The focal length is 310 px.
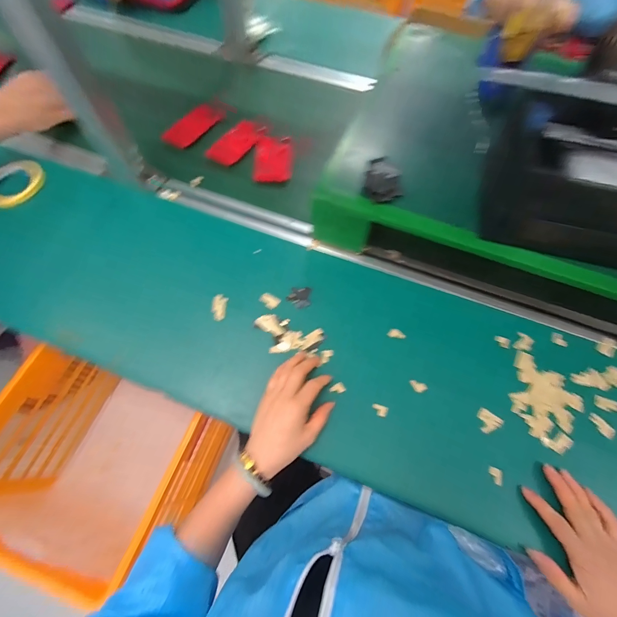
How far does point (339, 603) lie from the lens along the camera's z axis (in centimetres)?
23.8

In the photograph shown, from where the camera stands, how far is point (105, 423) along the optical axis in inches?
40.36

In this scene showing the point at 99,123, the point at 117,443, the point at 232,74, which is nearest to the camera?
the point at 99,123

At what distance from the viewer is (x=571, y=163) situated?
0.364 m

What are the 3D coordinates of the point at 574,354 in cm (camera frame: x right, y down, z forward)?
(38.2, 6.7, 45.2)

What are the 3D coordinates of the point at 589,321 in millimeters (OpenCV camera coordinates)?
(456, 21, 510)

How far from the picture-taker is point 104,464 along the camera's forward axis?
95.6cm

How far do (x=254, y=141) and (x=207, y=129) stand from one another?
0.110m

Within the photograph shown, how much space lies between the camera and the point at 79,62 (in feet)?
1.371

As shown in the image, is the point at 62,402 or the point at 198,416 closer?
the point at 198,416

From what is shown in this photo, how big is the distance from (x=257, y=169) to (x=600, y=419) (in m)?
0.646

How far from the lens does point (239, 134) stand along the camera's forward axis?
0.613 m

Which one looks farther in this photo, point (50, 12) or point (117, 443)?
point (117, 443)

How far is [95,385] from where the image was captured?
1008 mm

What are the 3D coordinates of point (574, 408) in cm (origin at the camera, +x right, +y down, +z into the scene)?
(35.3, 13.3, 41.7)

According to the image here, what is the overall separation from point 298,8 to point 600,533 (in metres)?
1.318

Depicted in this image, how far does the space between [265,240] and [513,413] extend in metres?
0.745

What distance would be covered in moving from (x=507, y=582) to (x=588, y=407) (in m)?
0.244

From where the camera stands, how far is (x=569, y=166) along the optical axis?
0.363m

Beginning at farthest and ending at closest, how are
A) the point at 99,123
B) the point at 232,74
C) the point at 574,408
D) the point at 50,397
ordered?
the point at 50,397 → the point at 232,74 → the point at 99,123 → the point at 574,408

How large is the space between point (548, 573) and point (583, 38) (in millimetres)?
993

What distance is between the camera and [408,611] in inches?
9.38

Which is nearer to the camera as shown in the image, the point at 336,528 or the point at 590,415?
the point at 336,528
